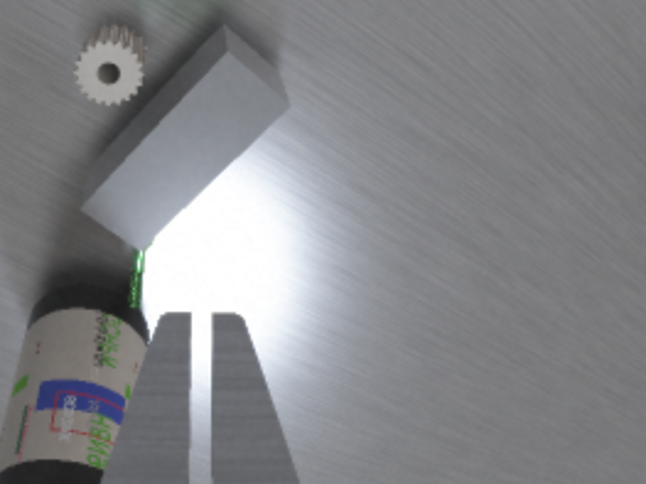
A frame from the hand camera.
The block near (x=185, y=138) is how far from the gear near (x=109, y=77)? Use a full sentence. The vector from the gear near (x=109, y=77) to the block near (x=185, y=138) has a length of 1.3 inches.
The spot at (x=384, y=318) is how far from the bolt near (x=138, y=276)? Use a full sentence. The vector from the bolt near (x=138, y=276) to the spot at (x=384, y=318) has a length of 4.1 inches.
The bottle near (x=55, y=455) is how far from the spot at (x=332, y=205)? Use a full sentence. The vector from the spot at (x=332, y=205) to the bottle near (x=55, y=455) has a length of 5.2 inches.
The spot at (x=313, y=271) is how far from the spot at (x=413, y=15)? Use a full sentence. The vector from the spot at (x=413, y=15) to the spot at (x=313, y=271) has a length of 4.2 inches.
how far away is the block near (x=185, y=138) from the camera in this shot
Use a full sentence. The block near (x=185, y=138) has a depth from the camera of 7.8 inches.
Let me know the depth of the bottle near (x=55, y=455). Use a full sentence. The estimated depth of the bottle near (x=55, y=455) from the camera is 7.4 inches.
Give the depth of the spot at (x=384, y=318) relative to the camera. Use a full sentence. The spot at (x=384, y=318) is at a depth of 11.5 inches.
